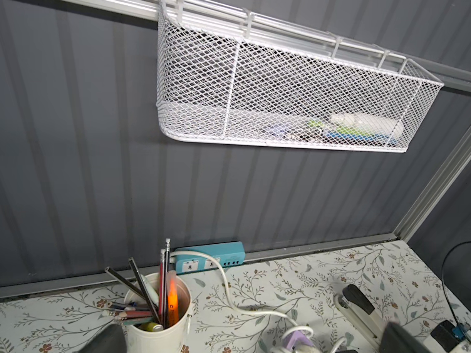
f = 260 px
fingers to the pen cup how far
(A) 6.6 inches
(B) 3.1 inches
(C) 13.8 inches
C
